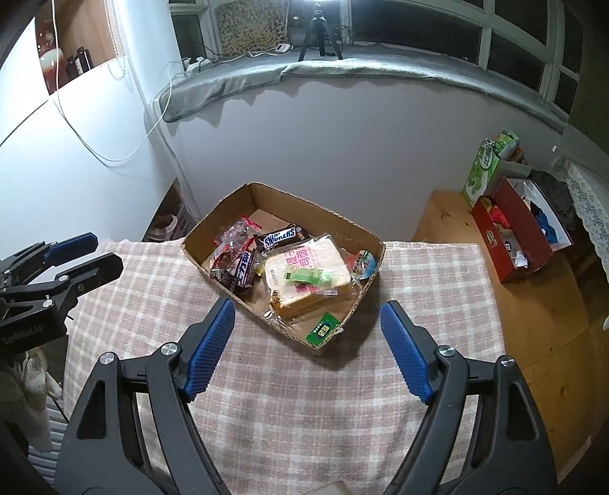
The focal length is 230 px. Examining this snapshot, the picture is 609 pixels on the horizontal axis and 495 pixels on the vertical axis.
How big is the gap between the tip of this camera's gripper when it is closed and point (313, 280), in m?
0.161

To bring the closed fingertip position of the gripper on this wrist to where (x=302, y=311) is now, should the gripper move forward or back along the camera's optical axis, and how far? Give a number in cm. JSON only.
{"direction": "forward", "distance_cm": 16.7}

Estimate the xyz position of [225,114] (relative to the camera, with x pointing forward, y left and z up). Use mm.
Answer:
(594, 235, 372)

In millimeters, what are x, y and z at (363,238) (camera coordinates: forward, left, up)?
(317, -80, 4)

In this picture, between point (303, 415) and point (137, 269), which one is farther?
point (137, 269)

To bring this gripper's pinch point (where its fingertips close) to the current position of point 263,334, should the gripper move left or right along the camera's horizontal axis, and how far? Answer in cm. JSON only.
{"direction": "left", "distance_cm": 5.7}

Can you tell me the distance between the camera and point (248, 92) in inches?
21.34

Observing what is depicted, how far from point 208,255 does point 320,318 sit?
0.702ft

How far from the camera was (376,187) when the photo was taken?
0.795 metres

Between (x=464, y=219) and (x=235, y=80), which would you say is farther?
(x=464, y=219)

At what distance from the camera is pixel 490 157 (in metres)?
0.556

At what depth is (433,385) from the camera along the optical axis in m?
0.060

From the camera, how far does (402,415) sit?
0.208m

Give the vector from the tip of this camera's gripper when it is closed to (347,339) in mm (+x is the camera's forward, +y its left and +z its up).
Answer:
(153, -53, -92)

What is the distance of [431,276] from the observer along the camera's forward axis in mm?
322

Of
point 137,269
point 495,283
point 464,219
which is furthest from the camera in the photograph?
point 464,219

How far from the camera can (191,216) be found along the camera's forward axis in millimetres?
929

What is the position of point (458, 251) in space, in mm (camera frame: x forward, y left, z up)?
(341, -261, -18)

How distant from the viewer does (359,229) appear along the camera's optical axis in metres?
0.313

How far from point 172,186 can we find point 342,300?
31.20 inches

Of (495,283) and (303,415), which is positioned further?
(495,283)

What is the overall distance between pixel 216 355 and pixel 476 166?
3.001 feet

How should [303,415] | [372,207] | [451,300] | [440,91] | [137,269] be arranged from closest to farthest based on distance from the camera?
[303,415]
[451,300]
[137,269]
[440,91]
[372,207]

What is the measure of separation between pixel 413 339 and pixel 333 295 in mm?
211

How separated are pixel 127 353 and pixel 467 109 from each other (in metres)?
1.014

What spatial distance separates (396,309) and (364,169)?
70.7 cm

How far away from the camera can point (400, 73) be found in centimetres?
46.6
